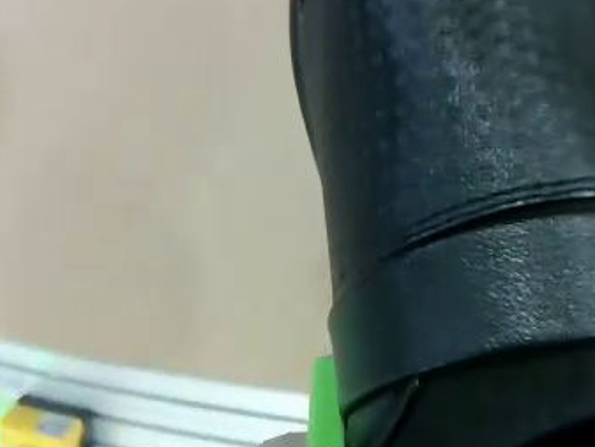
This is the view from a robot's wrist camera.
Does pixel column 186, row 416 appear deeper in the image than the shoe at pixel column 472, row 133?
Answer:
Yes.
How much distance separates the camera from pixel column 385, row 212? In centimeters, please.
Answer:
10.8 cm.
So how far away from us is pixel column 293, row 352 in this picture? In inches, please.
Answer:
13.9 in.
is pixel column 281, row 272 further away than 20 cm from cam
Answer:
Yes.
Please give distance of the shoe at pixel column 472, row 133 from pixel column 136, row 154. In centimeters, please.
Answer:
27.0 cm.
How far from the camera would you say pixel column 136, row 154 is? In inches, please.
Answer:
13.6 in.
